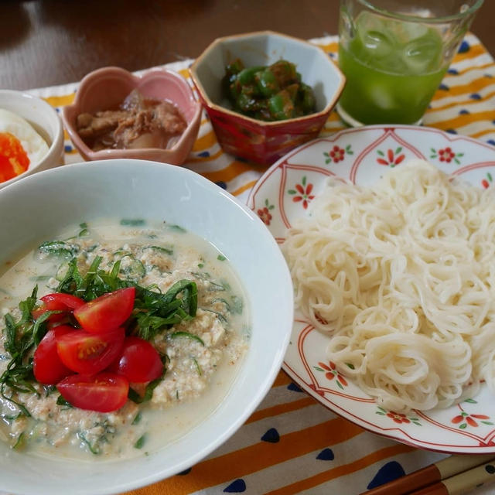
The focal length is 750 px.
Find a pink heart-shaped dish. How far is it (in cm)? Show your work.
Pixel: (116, 92)
Edges: (63, 107), (199, 117)
Apparent span = sqrt((199 - 63)**2 + (117 - 107)**2) = 136 px
Actual span ~ 9.4 cm
Depth = focal length * actual span / apparent span = 750 * 9.4 / 136 = 51.8 cm
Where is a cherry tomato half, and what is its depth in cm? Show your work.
Pixel: (95, 391)
Edges: (57, 389), (127, 393)
Apparent span = sqrt((127 - 57)**2 + (393 - 389)**2) = 70 px
Actual span ~ 3.3 cm
Depth = focal length * actual span / apparent span = 750 * 3.3 / 70 = 35.4 cm
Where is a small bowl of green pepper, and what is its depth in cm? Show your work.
Pixel: (266, 93)
Edges: (196, 90), (339, 96)
Apparent span = sqrt((339 - 196)**2 + (96 - 90)**2) = 143 px
Actual span ~ 10.0 cm
Depth = focal length * actual span / apparent span = 750 * 10.0 / 143 = 52.4 cm
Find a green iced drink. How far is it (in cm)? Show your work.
Pixel: (390, 69)
Edges: (369, 123), (408, 22)
Apparent span = sqrt((408 - 369)**2 + (123 - 22)**2) = 108 px
Actual span ~ 7.7 cm
Depth = focal length * actual span / apparent span = 750 * 7.7 / 108 = 53.5 cm
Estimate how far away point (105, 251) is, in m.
0.403
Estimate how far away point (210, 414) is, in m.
0.361
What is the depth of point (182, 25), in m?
0.652
